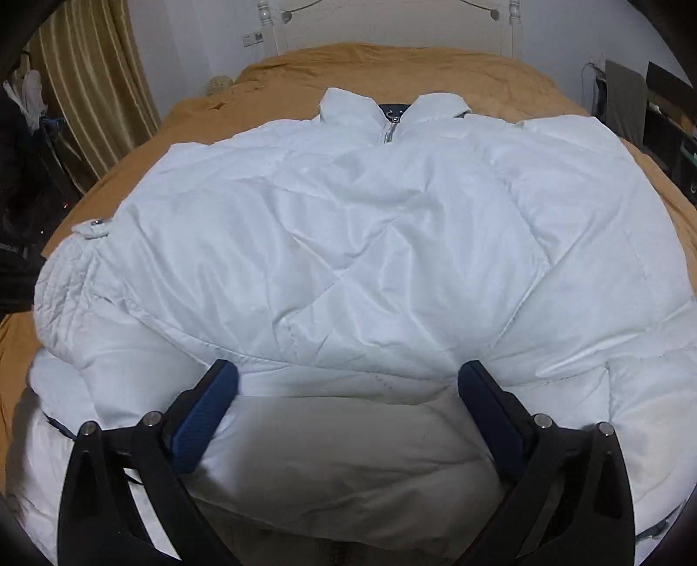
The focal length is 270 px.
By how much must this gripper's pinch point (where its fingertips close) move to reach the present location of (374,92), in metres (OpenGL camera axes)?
(0.079, 0.576, -0.473)

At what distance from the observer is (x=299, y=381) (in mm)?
113

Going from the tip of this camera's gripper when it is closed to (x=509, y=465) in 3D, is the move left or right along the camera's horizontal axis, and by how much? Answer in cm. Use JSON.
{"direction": "right", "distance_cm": 5.1}

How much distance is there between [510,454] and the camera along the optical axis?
61mm

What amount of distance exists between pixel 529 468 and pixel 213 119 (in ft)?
2.742

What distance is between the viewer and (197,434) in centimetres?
7.3

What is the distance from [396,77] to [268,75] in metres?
0.551

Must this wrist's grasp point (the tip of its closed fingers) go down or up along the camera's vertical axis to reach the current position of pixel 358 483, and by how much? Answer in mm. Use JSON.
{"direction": "down", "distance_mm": 35}

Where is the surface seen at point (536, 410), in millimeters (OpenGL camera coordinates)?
(86, -55, -89)

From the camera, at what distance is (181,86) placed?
1118mm

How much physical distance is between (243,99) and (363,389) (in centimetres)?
87.6

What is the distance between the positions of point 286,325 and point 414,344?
5.7 centimetres

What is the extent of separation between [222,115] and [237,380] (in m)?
0.754

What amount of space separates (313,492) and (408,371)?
0.066 metres

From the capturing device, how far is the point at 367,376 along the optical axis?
0.374 feet

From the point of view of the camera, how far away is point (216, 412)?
89 millimetres

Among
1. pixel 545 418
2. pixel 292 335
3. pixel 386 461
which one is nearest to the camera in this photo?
pixel 545 418

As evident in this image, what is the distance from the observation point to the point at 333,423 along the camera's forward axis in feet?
0.325

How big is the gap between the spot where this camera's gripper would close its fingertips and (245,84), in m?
1.100

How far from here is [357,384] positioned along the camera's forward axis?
11.2cm

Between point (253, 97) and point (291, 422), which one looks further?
point (253, 97)

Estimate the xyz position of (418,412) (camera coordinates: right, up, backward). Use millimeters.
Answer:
(32, -54, -104)

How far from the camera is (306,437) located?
94mm

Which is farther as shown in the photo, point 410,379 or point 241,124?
point 241,124

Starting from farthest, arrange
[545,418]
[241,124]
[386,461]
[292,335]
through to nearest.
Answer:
1. [241,124]
2. [292,335]
3. [386,461]
4. [545,418]

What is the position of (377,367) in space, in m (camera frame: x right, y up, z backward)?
(0.014, -0.035, -0.115)

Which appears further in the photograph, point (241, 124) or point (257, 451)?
point (241, 124)
